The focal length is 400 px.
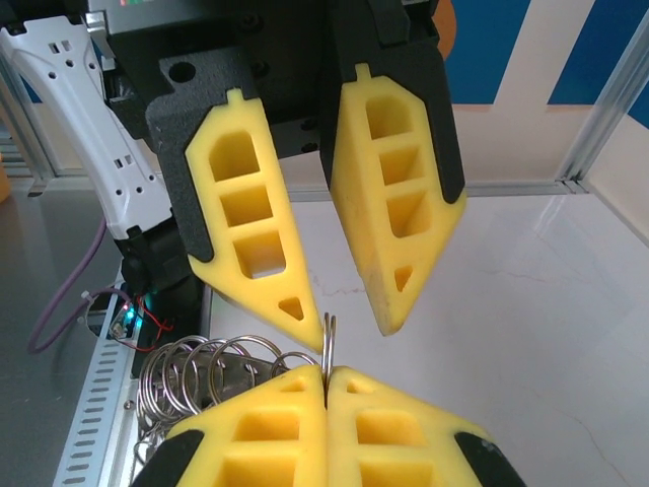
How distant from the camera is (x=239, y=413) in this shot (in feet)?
0.227

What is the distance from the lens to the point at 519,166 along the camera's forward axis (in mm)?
834

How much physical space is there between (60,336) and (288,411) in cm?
50.7

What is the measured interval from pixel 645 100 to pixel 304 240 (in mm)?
646

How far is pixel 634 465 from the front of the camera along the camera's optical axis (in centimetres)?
40.8

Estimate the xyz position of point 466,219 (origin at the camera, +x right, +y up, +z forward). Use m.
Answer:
(0.247, 0.041, 0.680)

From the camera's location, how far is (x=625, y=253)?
0.643 metres

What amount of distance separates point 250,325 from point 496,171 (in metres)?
0.620

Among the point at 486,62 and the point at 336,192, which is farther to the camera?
the point at 486,62

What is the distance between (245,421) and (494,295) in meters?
0.555

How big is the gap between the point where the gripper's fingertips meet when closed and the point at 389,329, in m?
0.021

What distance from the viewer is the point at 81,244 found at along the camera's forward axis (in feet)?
1.883

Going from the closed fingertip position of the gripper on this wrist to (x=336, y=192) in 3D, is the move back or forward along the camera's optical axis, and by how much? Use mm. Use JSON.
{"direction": "forward", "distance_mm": 36}

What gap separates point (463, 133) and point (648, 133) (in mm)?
310

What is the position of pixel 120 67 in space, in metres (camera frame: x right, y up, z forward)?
(-0.050, 0.043, 0.097)

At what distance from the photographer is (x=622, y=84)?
70.8 cm

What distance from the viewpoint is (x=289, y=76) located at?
0.114 metres

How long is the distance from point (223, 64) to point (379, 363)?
43.1cm

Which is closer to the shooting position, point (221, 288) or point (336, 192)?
point (221, 288)

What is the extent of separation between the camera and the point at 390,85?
0.095m

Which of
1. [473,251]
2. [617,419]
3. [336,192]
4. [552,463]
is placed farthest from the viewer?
[473,251]

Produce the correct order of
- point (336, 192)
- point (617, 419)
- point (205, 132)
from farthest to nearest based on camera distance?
point (617, 419) > point (336, 192) > point (205, 132)

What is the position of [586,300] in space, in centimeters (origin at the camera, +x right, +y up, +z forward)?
(37.7, -8.2, 56.4)

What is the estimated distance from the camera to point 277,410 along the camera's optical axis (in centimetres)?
7.1

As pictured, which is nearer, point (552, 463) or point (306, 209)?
point (552, 463)

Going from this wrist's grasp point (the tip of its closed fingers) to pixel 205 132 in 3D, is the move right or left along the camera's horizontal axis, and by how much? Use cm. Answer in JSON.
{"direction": "left", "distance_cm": 2.8}

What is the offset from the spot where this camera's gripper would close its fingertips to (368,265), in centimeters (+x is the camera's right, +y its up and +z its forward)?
(1.1, 2.8, 1.2)
